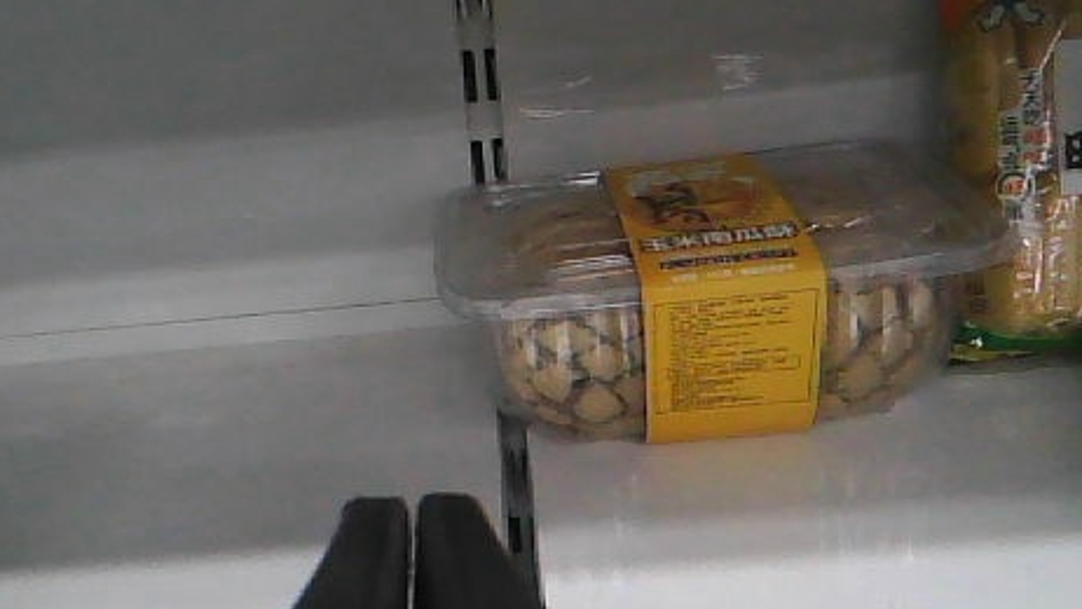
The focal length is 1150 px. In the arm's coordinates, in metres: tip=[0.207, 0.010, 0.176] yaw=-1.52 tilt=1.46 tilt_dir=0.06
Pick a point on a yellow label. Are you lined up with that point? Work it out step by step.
Yellow label: pixel (722, 298)
Going straight down, the gripper lands: below the picture
Offset right in the picture ~ 0.116 m
Offset up in the picture ~ 0.327 m
Picture right, in the arm's axes = (cos(yaw), sin(yaw)) = (cos(-1.52), sin(-1.52)) = (0.051, -0.999)
Picture up, in the arm's axes = (-sin(yaw), cos(yaw)) = (0.999, 0.051)
Move = offset right * picture right + offset up * picture up = 0.116 * (0.051, -0.999) + 0.327 * (0.999, 0.051) = (0.333, -0.099) m
Goal = tip + move = (0.207, 0.010) + (0.333, -0.099) = (0.540, -0.089) m
Length of the move = sqrt(0.333**2 + (-0.099)**2) = 0.347 m
Lined up (within 0.02 m)? 0.347 >= 0.02, so no
